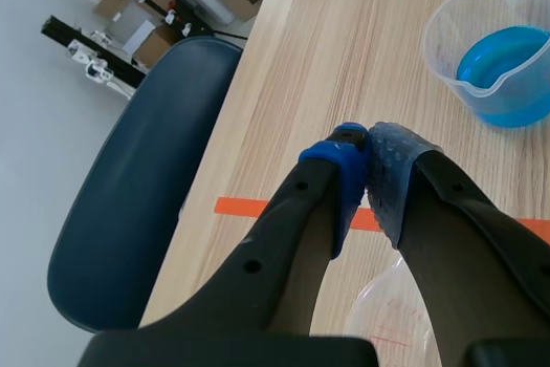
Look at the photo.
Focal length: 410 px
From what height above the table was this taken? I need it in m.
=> The camera is at 0.302 metres.
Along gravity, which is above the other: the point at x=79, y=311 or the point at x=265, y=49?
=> The point at x=79, y=311 is higher.
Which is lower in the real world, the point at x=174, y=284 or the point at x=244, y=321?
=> It's the point at x=174, y=284.
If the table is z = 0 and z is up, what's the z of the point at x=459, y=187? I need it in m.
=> It's 0.218 metres up.
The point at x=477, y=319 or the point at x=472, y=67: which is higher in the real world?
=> It's the point at x=477, y=319.
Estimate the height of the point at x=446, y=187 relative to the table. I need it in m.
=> It's 0.221 metres up.
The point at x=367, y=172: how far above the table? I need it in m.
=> It's 0.204 metres up.
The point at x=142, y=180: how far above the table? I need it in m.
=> It's 0.021 metres up.
